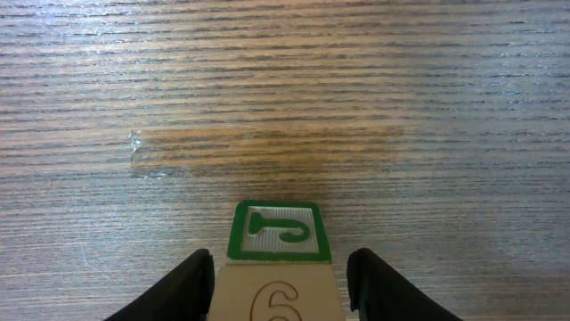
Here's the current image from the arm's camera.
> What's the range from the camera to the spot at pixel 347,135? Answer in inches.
3.8 inches
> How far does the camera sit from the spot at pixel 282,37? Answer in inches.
3.3 inches
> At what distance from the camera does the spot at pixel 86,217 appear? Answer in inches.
4.2 inches
